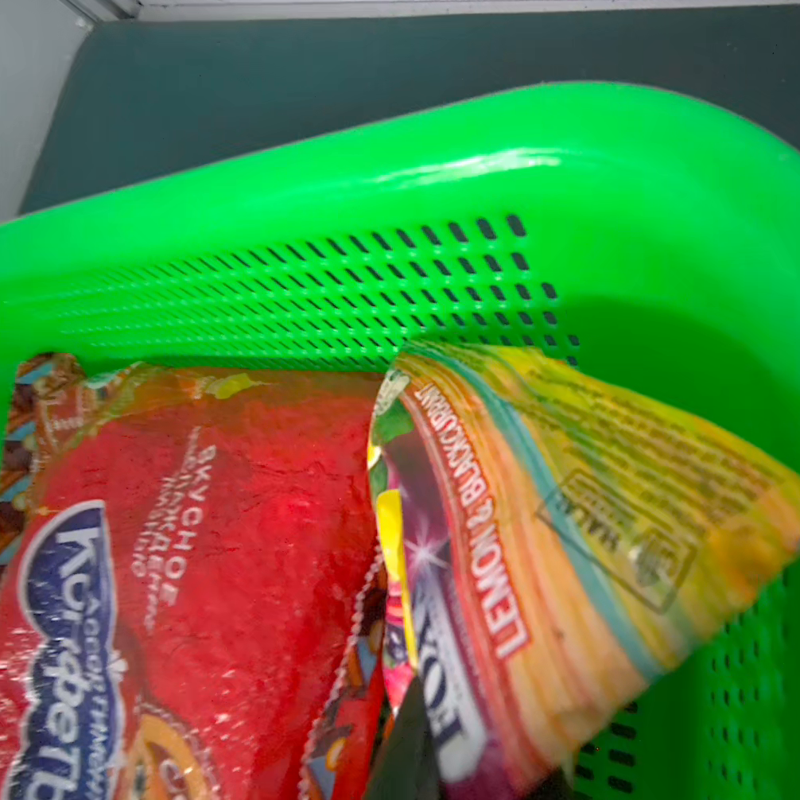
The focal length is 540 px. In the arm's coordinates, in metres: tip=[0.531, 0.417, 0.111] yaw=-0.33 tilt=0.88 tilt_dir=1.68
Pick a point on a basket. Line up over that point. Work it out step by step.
Basket: at (601, 224)
Where the gripper would land: (578, 660)
Offset right in the image ≈ 0.033 m
Offset up in the image ≈ 0.086 m
Image right, in the arm's axes = (cos(yaw), sin(yaw)) = (cos(-0.33), sin(-0.33)) = (0.946, -0.324)
Image up, in the arm's axes = (-sin(yaw), cos(yaw)) = (0.324, 0.946)
Move = offset right · image right + offset up · image up = 0.033 · (0.946, -0.324) + 0.086 · (0.324, 0.946) = (0.059, 0.071) m
Goal = tip + move = (0.531, 0.417) + (0.059, 0.071) = (0.590, 0.488) m
Distance to move = √(0.059² + 0.071²) = 0.092 m
Lined up before moving (within 0.02 m)? 0.092 ≥ 0.02, so no
